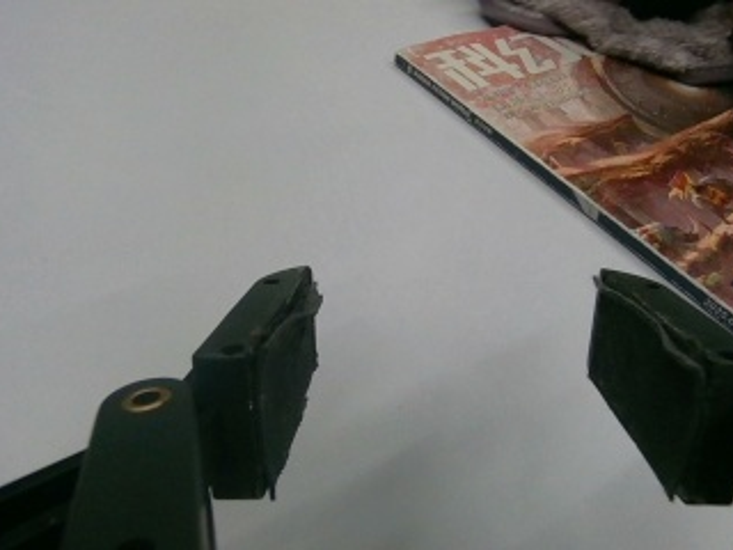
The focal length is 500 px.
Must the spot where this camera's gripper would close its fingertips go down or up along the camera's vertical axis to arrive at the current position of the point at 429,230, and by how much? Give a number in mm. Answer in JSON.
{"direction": "up", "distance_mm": 24}

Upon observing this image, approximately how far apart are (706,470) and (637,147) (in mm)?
183

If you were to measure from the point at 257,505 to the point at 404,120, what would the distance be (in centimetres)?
17.7

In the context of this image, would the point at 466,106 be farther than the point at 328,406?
Yes

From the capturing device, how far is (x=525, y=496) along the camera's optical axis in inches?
4.81

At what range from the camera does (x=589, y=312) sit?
6.31 inches

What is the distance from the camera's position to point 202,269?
6.74 inches

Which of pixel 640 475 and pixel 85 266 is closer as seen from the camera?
pixel 640 475

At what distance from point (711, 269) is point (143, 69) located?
27.1 cm

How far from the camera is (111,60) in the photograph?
26.5 cm

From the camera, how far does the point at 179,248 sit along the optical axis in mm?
177

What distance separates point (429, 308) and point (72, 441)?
0.344 feet

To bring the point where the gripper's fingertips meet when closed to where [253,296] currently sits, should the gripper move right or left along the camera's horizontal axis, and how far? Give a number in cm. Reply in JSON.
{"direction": "left", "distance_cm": 3.8}

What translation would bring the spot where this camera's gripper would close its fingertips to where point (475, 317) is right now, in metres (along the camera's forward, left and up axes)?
(0.047, -0.017, -0.006)

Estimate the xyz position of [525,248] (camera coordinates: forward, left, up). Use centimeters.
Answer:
(18.0, -5.9, 1.0)

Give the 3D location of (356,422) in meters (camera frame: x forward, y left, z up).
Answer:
(0.135, 0.002, -0.040)

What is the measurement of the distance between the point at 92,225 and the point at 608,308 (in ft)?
0.565

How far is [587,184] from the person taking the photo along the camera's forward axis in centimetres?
19.4

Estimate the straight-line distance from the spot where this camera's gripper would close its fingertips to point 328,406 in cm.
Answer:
4.8

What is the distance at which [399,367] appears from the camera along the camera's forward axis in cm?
14.7

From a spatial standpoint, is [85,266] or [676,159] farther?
[676,159]

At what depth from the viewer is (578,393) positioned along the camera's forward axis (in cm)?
14.1

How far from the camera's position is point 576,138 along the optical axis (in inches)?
8.47

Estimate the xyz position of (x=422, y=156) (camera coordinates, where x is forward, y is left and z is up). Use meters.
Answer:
(0.216, -0.025, 0.052)

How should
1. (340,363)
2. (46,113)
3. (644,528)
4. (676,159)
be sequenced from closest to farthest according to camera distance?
1. (644,528)
2. (340,363)
3. (676,159)
4. (46,113)

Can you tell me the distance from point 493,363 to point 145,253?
4.79 inches

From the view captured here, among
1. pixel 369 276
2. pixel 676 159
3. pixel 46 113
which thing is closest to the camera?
pixel 369 276
